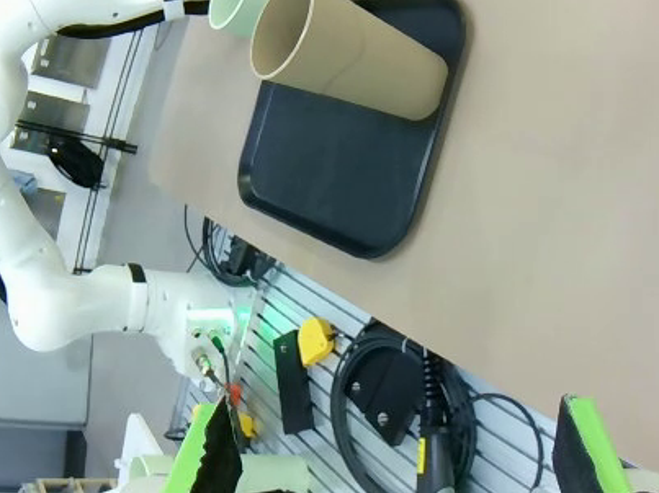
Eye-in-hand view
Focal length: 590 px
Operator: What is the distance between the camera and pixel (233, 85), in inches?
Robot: Somewhere near 33.6 in.
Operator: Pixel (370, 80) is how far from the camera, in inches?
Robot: Roughly 17.9 in.
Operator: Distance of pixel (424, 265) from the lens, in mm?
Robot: Maybe 497 mm.
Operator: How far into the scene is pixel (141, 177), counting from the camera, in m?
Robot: Pixel (141, 177) sits about 3.904 m away.
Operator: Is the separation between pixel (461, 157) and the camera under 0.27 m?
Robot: No.
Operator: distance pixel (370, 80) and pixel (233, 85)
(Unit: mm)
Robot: Roughly 449 mm.
